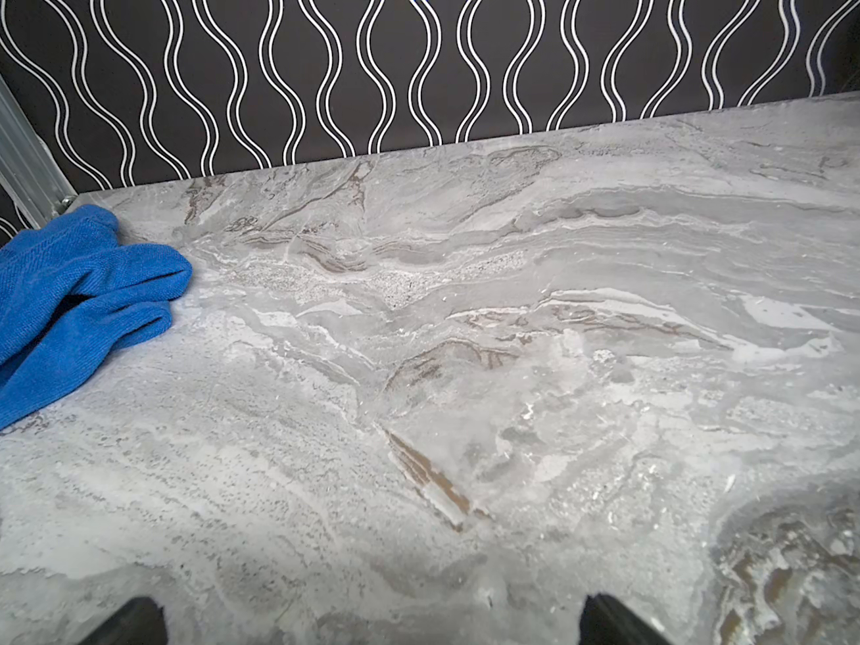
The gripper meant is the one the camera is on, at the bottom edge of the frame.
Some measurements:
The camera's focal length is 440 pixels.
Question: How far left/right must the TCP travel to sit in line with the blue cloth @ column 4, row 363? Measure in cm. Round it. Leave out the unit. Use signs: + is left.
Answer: +20

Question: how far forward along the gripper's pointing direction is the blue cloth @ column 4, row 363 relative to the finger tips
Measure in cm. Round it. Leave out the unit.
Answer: 15

